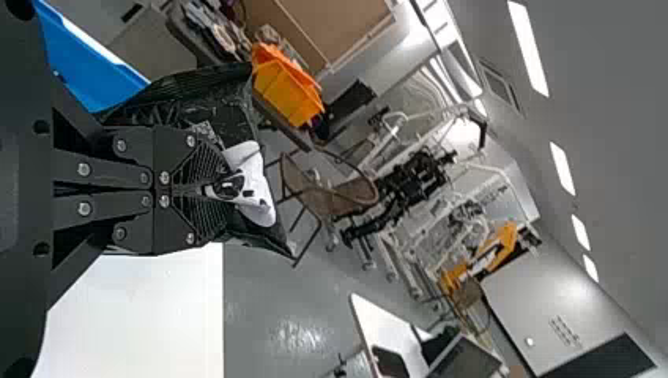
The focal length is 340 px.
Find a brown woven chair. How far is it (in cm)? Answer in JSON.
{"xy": [342, 197], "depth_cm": 196.6}
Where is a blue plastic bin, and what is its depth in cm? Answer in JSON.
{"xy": [84, 59], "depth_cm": 49.9}
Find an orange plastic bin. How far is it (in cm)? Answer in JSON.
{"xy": [284, 93], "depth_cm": 146.8}
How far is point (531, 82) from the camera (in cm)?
394.8
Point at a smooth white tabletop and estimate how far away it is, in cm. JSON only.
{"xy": [150, 314], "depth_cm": 39.6}
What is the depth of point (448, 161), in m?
3.13
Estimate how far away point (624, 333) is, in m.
5.88
